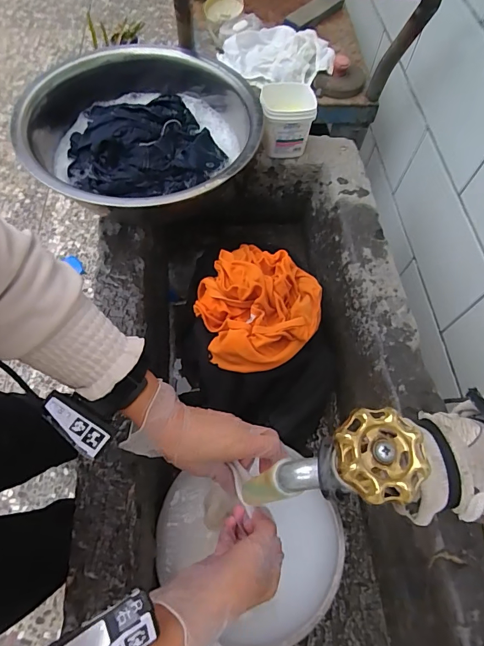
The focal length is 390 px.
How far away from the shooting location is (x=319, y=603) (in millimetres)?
513

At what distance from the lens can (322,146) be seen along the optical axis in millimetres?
780

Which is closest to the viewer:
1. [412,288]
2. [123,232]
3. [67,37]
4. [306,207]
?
[123,232]

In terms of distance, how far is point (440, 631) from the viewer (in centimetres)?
45.7

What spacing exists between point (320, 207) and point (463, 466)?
2.013 feet

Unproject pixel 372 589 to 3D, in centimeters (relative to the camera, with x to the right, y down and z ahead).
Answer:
(19.1, 38.8, 58.8)

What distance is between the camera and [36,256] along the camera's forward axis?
0.327 m

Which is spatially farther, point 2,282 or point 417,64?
point 417,64

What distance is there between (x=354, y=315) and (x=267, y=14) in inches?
38.95

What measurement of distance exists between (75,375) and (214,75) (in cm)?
61.2

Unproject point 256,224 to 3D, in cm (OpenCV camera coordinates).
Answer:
(3.4, -22.1, 87.1)

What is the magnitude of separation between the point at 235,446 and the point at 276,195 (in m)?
0.577

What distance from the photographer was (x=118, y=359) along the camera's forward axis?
1.185ft

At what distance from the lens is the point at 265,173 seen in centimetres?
75.4

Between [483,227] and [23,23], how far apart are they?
2557 mm

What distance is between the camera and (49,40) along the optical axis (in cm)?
203.6

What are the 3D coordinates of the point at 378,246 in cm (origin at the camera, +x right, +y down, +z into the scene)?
(23.5, -13.3, 66.9)

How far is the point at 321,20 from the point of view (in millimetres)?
1046

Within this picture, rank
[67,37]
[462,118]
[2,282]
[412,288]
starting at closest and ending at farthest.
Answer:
[2,282] < [412,288] < [462,118] < [67,37]

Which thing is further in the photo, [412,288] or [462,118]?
[462,118]

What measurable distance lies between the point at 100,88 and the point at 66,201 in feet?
2.933

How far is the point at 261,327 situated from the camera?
21.45 inches

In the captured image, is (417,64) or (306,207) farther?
(417,64)
